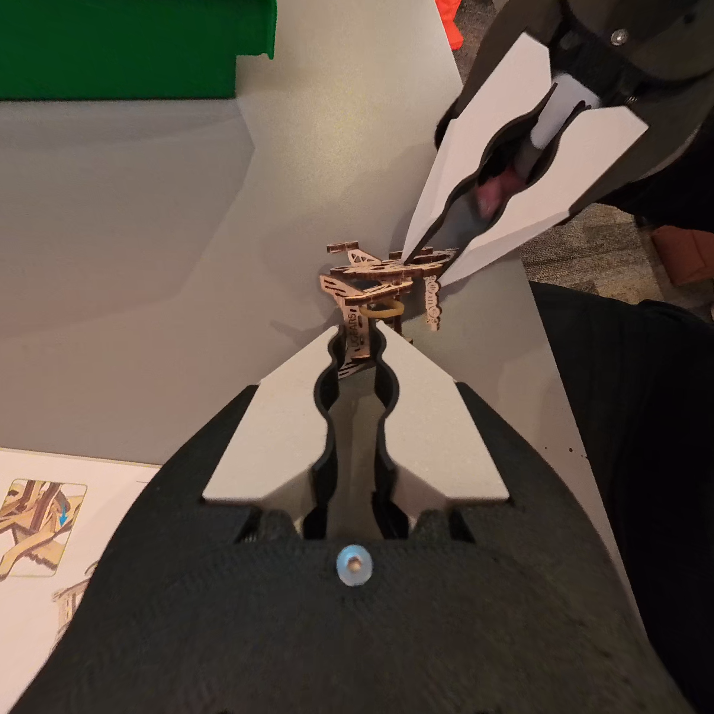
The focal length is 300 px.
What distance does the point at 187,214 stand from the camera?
0.510 ft

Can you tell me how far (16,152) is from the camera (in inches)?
5.34

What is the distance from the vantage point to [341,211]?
185 mm

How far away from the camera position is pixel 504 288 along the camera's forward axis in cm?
21.9

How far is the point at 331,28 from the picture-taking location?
0.206 metres

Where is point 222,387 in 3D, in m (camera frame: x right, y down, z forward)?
(-0.066, 0.015, 0.147)

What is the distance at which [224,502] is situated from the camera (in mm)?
63

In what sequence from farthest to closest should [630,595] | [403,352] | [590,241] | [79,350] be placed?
[590,241], [630,595], [79,350], [403,352]

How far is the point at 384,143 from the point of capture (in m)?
0.205

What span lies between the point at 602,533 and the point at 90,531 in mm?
297

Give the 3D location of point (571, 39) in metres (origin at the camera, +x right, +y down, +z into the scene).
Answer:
(0.088, -0.130, 0.123)

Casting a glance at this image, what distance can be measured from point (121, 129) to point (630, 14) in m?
0.228

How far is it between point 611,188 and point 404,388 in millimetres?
127

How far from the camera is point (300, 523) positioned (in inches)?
3.14

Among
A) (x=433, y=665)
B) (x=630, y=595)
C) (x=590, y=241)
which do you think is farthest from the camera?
(x=590, y=241)

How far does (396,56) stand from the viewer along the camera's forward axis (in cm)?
22.2

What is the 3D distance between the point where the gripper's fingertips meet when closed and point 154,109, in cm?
15.8

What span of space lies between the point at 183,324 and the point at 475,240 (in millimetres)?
145

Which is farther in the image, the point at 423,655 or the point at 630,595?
the point at 630,595

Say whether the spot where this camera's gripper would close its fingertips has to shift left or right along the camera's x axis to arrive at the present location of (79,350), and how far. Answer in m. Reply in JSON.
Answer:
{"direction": "left", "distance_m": 0.121}

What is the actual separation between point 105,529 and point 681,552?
33.1cm

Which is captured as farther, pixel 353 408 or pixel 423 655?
pixel 353 408

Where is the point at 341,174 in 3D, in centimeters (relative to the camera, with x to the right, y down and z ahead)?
(-1.0, -11.6, 19.0)

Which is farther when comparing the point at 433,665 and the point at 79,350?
the point at 79,350

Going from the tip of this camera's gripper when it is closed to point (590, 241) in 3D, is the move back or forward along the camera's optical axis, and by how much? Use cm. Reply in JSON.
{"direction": "forward", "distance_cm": 121.6}

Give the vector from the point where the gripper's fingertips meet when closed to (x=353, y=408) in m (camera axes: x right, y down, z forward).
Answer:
(-0.002, 0.044, 0.015)

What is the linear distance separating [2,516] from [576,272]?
5.478 ft
